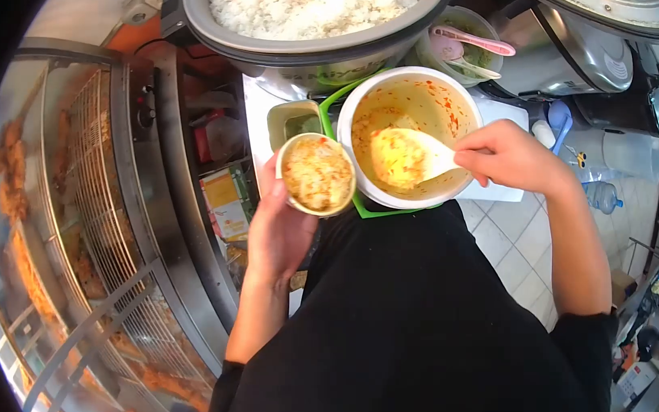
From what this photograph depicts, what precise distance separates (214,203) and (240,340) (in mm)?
1014

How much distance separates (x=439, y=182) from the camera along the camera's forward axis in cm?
38.3

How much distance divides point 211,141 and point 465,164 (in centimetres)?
122.6

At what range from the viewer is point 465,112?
0.333m

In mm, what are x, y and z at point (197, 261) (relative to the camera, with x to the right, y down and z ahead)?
(-387, 151, 631)

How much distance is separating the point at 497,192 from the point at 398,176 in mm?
536

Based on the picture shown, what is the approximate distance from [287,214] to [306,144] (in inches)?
3.28

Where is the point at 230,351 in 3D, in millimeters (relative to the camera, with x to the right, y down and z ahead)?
(-171, 235, 336)

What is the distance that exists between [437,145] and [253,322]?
33.8cm

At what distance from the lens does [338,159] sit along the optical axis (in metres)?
0.284

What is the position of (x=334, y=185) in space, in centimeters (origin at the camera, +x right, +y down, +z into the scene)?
(0.5, -2.3, 27.1)

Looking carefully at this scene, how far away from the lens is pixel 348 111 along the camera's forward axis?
0.323 metres

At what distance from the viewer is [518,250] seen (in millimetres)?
1511

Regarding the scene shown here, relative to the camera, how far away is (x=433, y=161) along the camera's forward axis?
11.11 inches

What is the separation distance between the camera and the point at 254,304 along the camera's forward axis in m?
0.299

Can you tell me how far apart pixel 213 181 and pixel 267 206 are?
1.088 metres

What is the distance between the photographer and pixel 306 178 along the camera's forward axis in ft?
0.858

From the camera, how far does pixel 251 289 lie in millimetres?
293
